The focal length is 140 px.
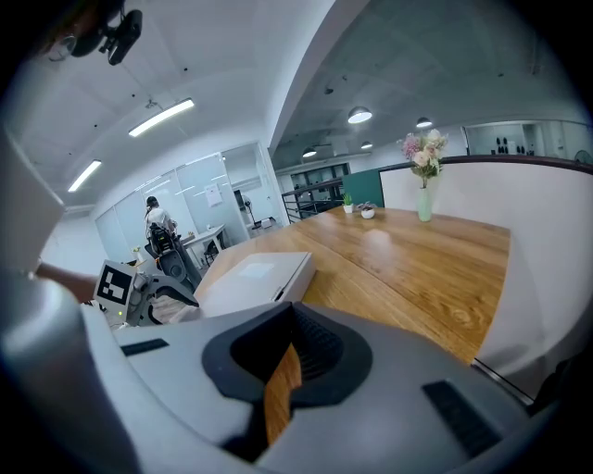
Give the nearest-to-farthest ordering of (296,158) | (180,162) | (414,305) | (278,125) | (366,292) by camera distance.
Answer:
(414,305) → (366,292) → (278,125) → (180,162) → (296,158)

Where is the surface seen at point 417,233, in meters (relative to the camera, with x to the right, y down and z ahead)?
(0.408, 0.000, 0.379)

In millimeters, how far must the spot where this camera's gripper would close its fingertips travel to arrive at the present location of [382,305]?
218

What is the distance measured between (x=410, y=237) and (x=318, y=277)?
1.070ft

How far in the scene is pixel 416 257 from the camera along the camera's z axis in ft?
0.950

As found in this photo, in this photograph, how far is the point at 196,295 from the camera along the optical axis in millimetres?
426

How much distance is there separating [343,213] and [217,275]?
78.5 cm

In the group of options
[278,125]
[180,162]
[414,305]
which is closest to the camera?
[414,305]

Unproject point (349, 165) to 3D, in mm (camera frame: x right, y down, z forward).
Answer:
(2345, -2935, 5417)

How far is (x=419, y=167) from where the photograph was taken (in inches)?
13.27

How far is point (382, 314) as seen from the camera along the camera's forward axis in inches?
7.94

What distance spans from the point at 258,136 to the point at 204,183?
5.461ft

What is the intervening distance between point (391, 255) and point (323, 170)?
5975 millimetres

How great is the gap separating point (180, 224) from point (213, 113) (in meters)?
2.747

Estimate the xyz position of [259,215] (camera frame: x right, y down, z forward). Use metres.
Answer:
(-1.419, -0.754, 5.555)

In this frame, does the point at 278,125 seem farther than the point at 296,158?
No

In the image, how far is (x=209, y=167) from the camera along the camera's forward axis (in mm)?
2746

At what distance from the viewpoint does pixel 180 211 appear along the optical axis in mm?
2732

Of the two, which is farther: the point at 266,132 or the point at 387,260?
the point at 266,132

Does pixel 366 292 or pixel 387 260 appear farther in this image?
pixel 387 260

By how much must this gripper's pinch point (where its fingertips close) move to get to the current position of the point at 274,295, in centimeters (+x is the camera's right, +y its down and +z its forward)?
(-3.1, 6.3, 14.1)

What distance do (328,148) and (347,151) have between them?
807 millimetres

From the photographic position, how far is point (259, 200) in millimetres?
5395

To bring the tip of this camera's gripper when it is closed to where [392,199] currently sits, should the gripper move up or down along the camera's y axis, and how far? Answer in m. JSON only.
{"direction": "up", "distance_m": 0.237}

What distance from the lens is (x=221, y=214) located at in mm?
3038

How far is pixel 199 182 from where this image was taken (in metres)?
2.745

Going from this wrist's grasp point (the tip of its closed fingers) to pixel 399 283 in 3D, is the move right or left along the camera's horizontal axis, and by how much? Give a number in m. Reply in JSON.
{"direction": "right", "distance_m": 0.228}
